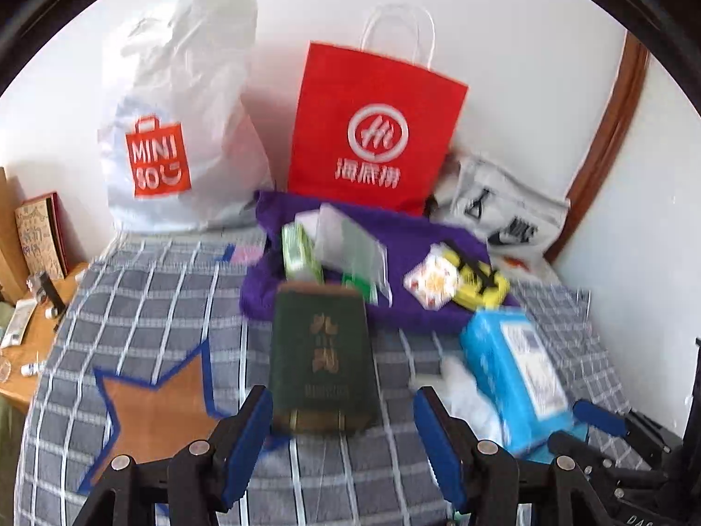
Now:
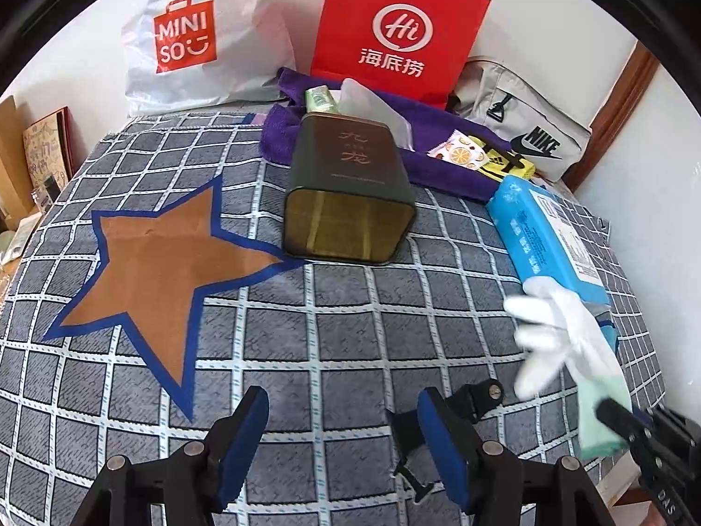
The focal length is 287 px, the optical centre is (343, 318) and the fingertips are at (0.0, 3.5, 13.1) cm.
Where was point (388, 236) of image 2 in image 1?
[360, 416]
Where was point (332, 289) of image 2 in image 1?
[313, 467]
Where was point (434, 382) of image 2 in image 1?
out of view
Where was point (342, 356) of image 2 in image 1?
[324, 518]
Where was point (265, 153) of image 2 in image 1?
[246, 313]
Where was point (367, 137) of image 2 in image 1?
[337, 321]
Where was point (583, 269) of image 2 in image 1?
[546, 401]
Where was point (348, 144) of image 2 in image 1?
[319, 338]
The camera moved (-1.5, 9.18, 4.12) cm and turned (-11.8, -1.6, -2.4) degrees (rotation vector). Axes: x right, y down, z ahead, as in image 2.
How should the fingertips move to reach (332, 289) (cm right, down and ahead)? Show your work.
Match in image 1: (313, 467)
Lens distortion: too large to triangulate
Estimated depth: about 18.9 cm
Right of the camera = (x - centre x) * depth / focal length = (332 - 343) * 18.9 / 287 = -0.7 cm
Down from the camera = (y - centre y) * depth / focal length = (289 - 318) * 18.9 / 287 = -1.9 cm
From the fingertips = (right, down, depth) - fingertips = (-0.7, -1.9, 18.9) - (0.0, 3.5, 13.1) = (-0.7, -5.4, 5.8) cm
Between the fingers? no
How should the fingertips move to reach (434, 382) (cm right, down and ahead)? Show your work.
Match in image 1: out of view, so can't triangulate
Estimated depth: about 17.4 cm
Right of the camera: about 5.9 cm
Down from the camera: about 4.1 cm
From the fingertips = (right, down, depth) - fingertips = (5.9, 4.1, 17.4) - (0.0, 3.5, 13.1) = (5.9, 0.6, 4.3) cm
Between the fingers? no
